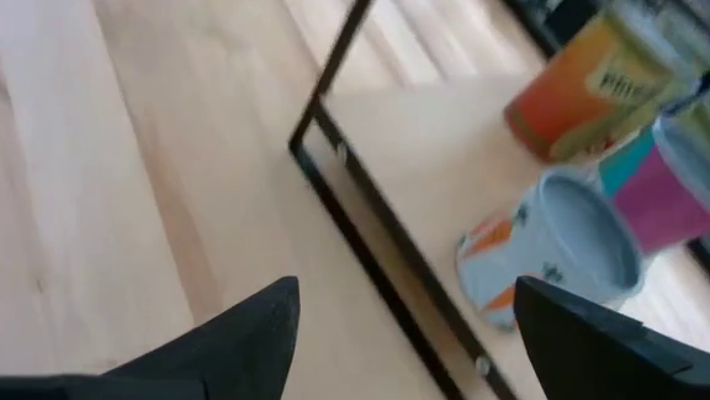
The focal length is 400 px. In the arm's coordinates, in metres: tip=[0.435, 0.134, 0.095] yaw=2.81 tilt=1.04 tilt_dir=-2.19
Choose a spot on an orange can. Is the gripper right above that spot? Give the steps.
Orange can: at (618, 64)
Going straight down, the gripper lands at: (300, 377)
Gap right in the image ≈ 0.145 m
Gap up in the image ≈ 0.177 m
Image right, in the arm's axes = (cos(yaw), sin(yaw)) = (cos(2.81), sin(2.81)) = (-0.946, 0.326)
Image up, in the arm's axes = (-sin(yaw), cos(yaw)) = (-0.326, -0.946)
Move = gap right · image right + gap up · image up = 0.145 · (-0.946, 0.326) + 0.177 · (-0.326, -0.946) = (-0.195, -0.120) m
New position = tip + move = (0.435, 0.134) + (-0.195, -0.120) = (0.240, 0.014) m
Distance to move = √((-0.195)² + (-0.120)²) = 0.229 m
Lined up (within 0.02 m)? 0.229 ≥ 0.02, so no
